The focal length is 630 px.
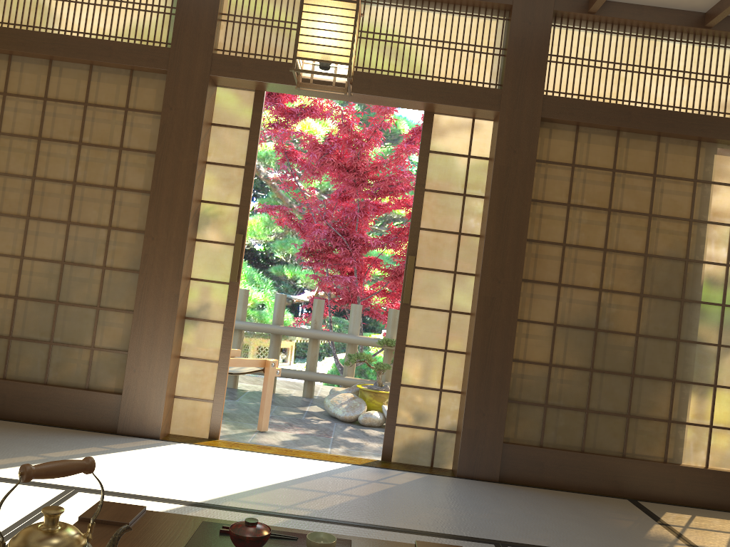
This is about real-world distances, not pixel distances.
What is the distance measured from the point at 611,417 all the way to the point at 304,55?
2857 mm

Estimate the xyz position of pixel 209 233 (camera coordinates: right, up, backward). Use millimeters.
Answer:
(-992, 257, -4028)

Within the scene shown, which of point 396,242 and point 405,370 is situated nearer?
point 405,370

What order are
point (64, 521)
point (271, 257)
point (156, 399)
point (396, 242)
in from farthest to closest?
point (271, 257)
point (396, 242)
point (156, 399)
point (64, 521)

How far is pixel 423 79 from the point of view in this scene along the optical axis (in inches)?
152

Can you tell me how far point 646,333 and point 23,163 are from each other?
4.01 metres

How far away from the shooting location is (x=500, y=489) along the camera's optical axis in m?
3.60

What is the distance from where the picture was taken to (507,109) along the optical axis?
12.6 ft

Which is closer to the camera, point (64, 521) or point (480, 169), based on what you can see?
point (64, 521)

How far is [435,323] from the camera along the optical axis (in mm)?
4010

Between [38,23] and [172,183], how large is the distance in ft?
4.45

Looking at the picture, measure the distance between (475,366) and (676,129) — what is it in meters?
1.90

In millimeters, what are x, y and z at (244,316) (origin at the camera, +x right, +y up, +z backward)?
(-1253, -450, -6597)

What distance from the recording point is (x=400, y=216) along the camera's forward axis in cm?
1029

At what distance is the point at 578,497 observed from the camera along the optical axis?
12.0 ft

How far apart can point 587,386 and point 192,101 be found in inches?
117

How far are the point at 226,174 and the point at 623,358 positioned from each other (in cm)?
274

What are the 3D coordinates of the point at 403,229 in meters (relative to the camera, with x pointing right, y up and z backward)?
(0.45, 0.51, -7.39)

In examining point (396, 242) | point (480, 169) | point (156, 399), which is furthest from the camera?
point (396, 242)

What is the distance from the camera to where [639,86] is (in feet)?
13.0

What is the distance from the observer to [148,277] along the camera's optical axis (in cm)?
381

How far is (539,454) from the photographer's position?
3822 millimetres
